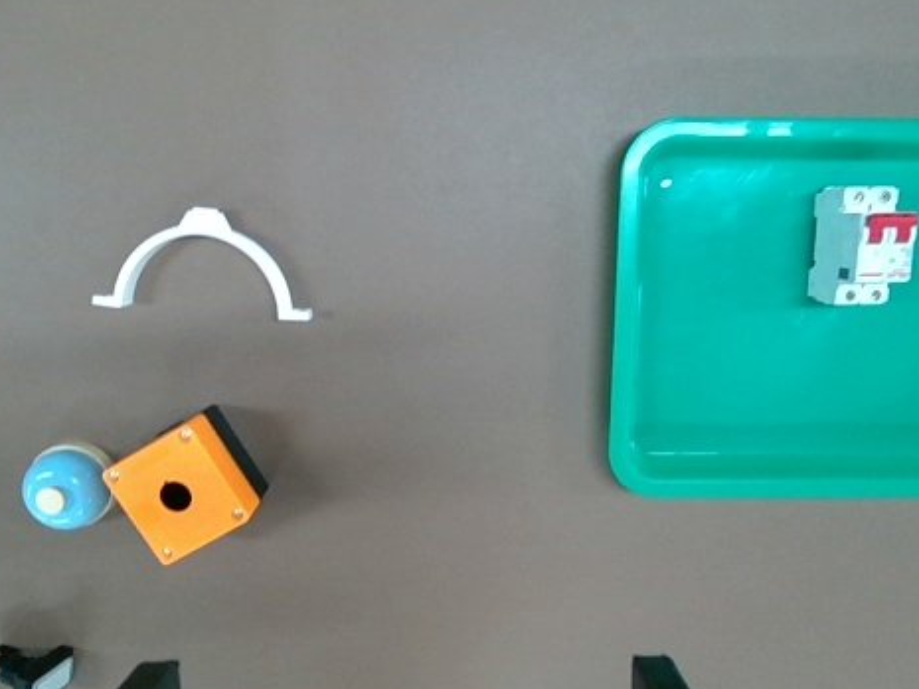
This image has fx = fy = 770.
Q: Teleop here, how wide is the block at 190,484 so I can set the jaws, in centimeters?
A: 8.9 centimeters
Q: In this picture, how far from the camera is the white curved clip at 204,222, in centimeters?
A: 52.3 centimeters
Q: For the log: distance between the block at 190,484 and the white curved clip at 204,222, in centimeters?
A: 17.9 centimeters
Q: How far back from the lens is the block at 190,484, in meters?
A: 0.513 meters
